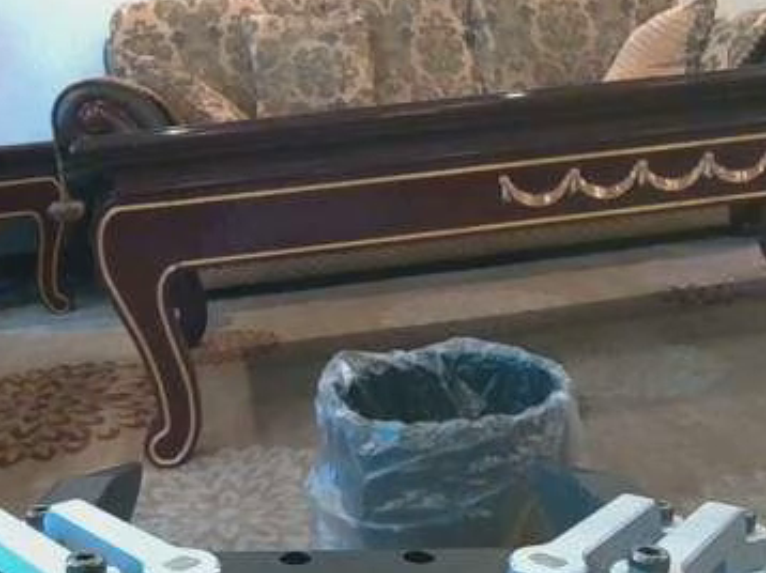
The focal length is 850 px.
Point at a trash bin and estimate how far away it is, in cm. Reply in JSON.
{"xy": [435, 432], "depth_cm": 66.6}
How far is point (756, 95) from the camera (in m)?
1.285
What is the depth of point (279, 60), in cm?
279.2
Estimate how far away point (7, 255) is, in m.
2.720
